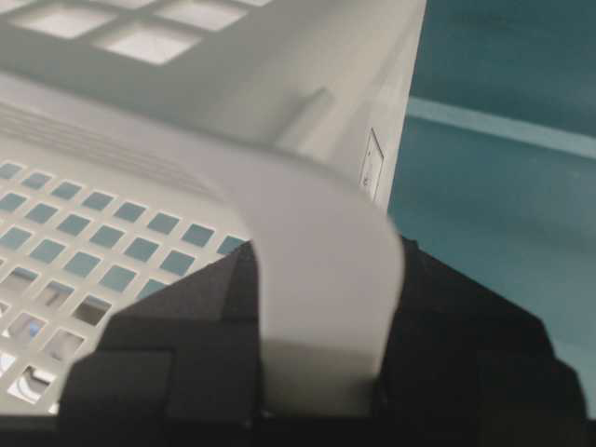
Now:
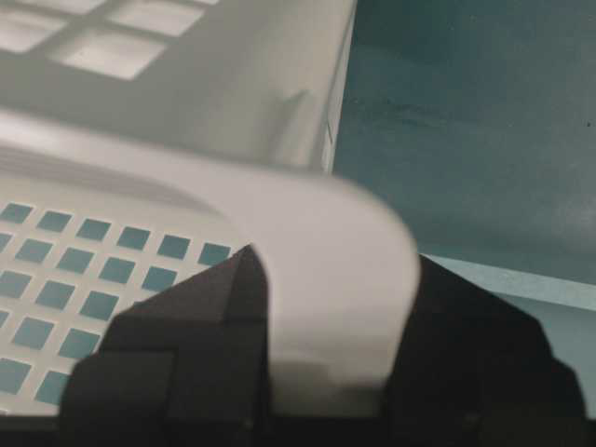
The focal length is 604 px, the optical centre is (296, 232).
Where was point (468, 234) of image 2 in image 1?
[543, 109]
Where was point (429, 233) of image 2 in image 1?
[517, 108]
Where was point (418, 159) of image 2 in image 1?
[514, 56]
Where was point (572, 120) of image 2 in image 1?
out of view
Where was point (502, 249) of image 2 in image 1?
[564, 120]
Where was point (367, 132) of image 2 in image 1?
[484, 37]
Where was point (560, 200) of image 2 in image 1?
out of view
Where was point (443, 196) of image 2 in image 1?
[528, 81]
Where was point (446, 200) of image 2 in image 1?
[530, 84]
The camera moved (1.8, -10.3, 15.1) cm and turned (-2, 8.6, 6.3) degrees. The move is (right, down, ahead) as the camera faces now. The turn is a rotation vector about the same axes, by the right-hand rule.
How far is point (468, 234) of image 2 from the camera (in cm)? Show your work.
In image 1: (543, 109)
Lens distortion: small
Without the rotation = (543, 109) rotated by (2, -8.6, -6.3) degrees = (429, 73)
Disparity in y = 73 - 234 = -161 px
Pixels from centre = 73 - 232 = -159 px
Depth = (focal length * move down - pixels from centre * move ahead) / disparity = (604 * (-10.3) - (-159) * 15.1) / (-161) = (-6221.2 - (-2400.9)) / (-161) = -3820.3 / (-161) = 23.7 cm
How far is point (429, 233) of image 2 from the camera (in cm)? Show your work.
In image 1: (517, 108)
Lens distortion: small
Without the rotation = (517, 108) rotated by (2, -8.6, -6.3) degrees = (405, 73)
Disparity in y = 73 - 233 = -160 px
Pixels from centre = 73 - 232 = -159 px
Depth = (focal length * move down - pixels from centre * move ahead) / disparity = (604 * (-10.3) - (-159) * 15.1) / (-160) = (-6221.2 - (-2400.9)) / (-160) = -3820.3 / (-160) = 23.9 cm
